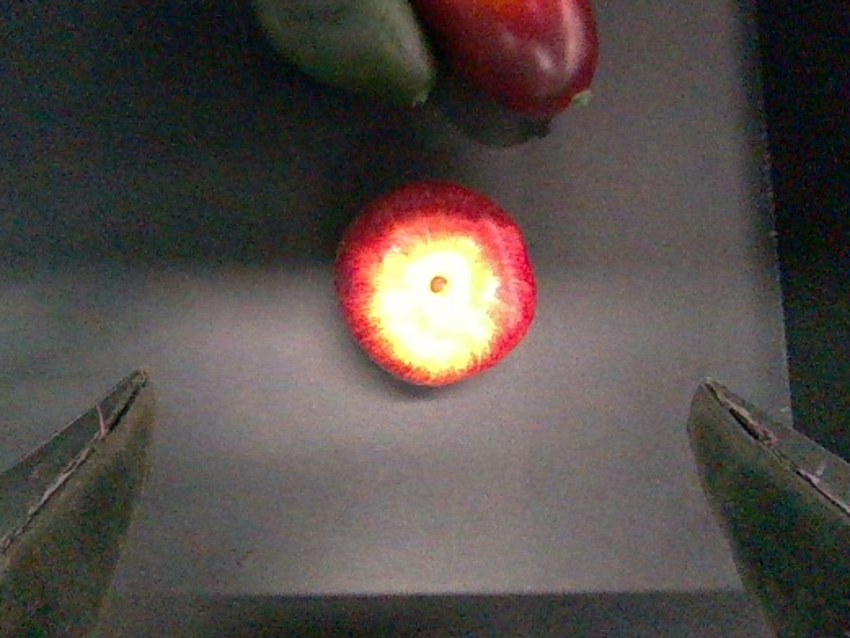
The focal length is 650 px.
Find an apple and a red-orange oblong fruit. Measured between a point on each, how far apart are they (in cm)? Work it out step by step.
Apple: at (434, 271), depth ≈ 23.3 cm
Red-orange oblong fruit: at (503, 0), depth ≈ 26.8 cm
Offset in the image plane ≈ 11.6 cm
Depth offset = 26.8 − 23.3 = 3.5 cm
Distance = √(offset in the image plane² + depth offset²) = √(11.6² + 3.5²) = 12.1 cm
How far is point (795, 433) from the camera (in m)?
0.085
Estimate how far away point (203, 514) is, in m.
0.282
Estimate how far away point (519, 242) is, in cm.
24.0
